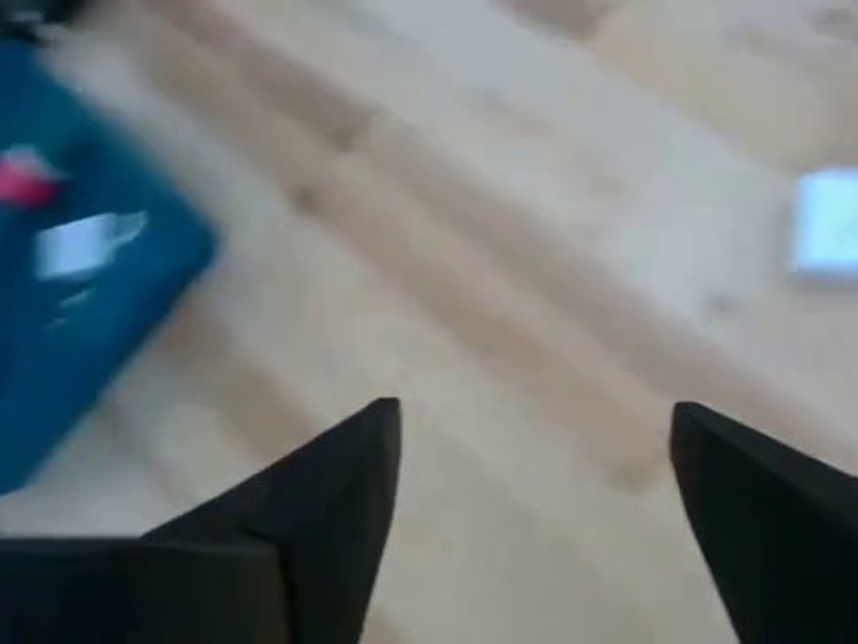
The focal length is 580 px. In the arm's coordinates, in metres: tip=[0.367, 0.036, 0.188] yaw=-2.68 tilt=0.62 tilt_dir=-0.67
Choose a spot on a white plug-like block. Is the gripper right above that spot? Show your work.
White plug-like block: pixel (846, 222)
Going straight down, the gripper lands at: (617, 432)
Offset right in the picture ≈ 0.108 m
Offset up in the picture ≈ 0.093 m
Picture right, in the arm's axes = (cos(yaw), sin(yaw)) = (cos(-2.68), sin(-2.68)) = (-0.895, -0.445)
Picture up, in the arm's axes = (-sin(yaw), cos(yaw)) = (0.445, -0.895)
Move = offset right × picture right + offset up × picture up = 0.108 × (-0.895, -0.445) + 0.093 × (0.445, -0.895) = (-0.055, -0.131) m
Target = tip + move = (0.367, 0.036) + (-0.055, -0.131) = (0.312, -0.095) m
Length of the move = √((-0.055)² + (-0.131)²) = 0.142 m
Lined up (within 0.02 m)? 0.142 ≥ 0.02, so no
